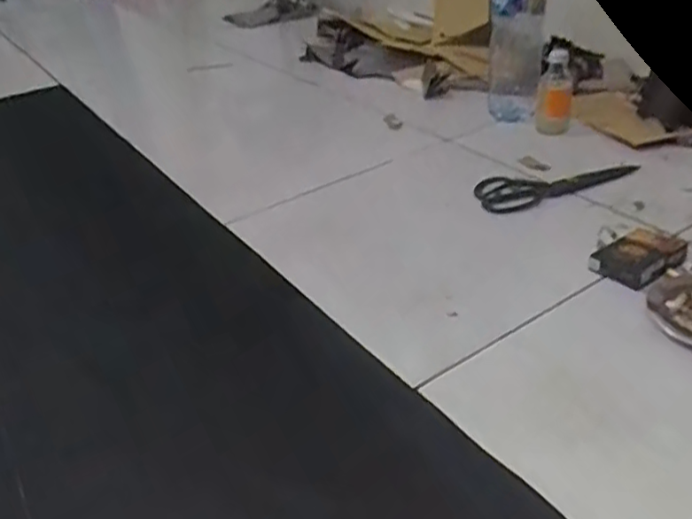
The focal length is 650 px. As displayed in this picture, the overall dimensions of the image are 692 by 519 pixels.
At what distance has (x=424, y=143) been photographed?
1.066 meters

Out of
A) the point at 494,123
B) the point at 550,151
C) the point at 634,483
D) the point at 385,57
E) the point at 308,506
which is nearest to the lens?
the point at 634,483

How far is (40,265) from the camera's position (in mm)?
1151

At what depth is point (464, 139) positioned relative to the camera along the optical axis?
1044 mm

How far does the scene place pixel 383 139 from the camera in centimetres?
106.6

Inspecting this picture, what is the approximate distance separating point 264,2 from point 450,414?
144.6cm

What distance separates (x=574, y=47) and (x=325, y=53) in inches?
21.00

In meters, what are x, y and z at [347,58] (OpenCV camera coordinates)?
(0.004, -0.415, 1.347)

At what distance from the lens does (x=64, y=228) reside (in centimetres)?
106.6

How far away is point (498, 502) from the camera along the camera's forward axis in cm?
52.8

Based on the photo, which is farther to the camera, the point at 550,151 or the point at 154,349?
the point at 550,151

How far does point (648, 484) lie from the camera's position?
0.502 m

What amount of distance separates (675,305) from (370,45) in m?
0.897

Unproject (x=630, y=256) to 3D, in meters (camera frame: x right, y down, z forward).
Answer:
(0.307, -0.003, 0.705)

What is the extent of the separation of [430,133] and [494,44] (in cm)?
17.0

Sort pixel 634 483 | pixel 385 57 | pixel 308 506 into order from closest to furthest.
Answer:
pixel 634 483, pixel 308 506, pixel 385 57

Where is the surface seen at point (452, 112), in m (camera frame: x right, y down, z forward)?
(0.182, -0.251, 1.121)

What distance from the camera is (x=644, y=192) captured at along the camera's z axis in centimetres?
85.0

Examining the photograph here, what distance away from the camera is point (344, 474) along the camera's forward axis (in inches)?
23.17

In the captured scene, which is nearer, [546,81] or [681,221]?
[681,221]

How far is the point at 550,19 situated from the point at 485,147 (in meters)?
0.325

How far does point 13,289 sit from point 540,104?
968 millimetres

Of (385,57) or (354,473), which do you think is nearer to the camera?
(354,473)
